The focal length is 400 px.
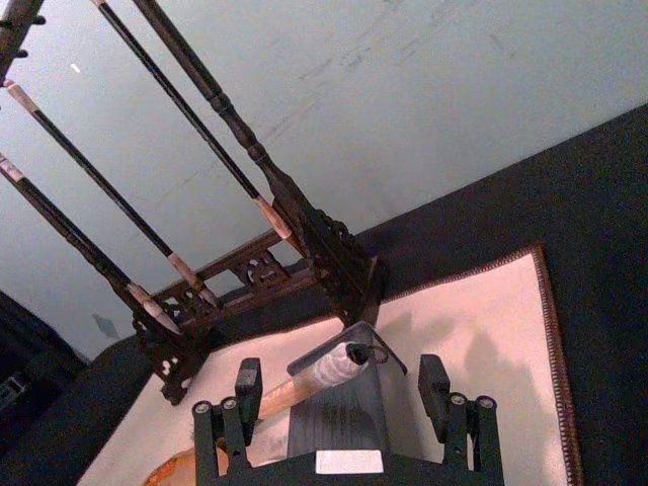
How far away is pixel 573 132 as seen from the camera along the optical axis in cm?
36.3

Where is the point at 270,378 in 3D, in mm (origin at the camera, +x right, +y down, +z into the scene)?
(-46, 122, 359)

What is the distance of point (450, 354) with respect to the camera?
9.78 inches

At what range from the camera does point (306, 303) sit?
1.403 ft

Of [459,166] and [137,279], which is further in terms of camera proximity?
[137,279]

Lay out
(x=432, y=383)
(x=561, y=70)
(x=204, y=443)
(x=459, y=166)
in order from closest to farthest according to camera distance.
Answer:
1. (x=204, y=443)
2. (x=432, y=383)
3. (x=561, y=70)
4. (x=459, y=166)

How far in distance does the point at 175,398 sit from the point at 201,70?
349 millimetres

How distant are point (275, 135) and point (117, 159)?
0.845 feet

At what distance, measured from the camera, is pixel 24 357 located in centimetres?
91.9

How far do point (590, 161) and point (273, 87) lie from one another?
307 millimetres

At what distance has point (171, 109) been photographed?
1.598ft

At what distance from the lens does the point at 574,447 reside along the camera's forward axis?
0.545 ft

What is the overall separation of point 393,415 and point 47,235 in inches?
29.89

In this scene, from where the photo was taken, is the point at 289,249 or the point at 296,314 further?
the point at 289,249

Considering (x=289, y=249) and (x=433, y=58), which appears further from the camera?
(x=289, y=249)

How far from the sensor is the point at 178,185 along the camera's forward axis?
21.96 inches

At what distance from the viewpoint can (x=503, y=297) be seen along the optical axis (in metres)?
0.257

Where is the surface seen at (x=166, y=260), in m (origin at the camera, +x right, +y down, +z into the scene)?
(-0.259, 0.029, 0.664)

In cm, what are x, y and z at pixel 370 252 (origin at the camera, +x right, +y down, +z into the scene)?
(5.3, 1.0, 43.9)

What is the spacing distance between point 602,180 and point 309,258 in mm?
220

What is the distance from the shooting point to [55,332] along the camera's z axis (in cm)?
96.6

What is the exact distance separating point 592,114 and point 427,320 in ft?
0.802

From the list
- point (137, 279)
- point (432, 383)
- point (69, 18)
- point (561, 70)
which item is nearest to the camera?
point (432, 383)
